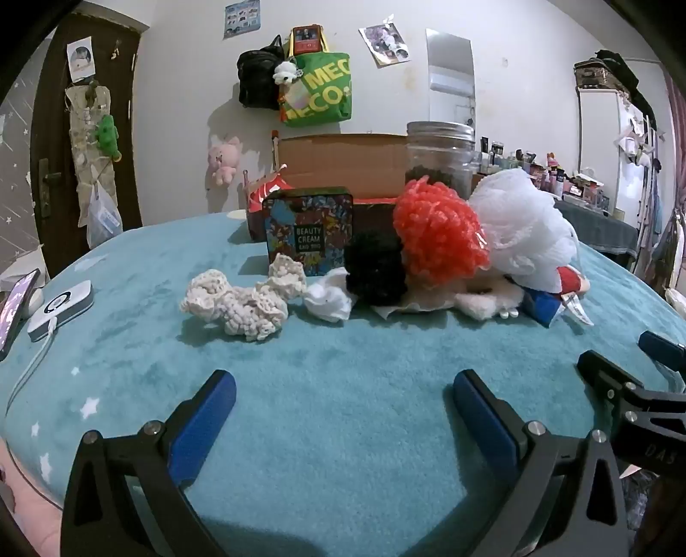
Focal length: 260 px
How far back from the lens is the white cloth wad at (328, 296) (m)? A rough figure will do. approx. 0.15 metres
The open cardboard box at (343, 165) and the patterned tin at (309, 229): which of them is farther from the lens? the open cardboard box
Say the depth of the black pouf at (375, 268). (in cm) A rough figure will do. approx. 14 centimetres
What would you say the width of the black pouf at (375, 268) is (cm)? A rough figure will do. approx. 3 centimetres
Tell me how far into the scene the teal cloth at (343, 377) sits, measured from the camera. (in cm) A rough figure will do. approx. 12 centimetres
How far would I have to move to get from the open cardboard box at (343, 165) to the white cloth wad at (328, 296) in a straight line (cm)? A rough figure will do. approx. 42 centimetres
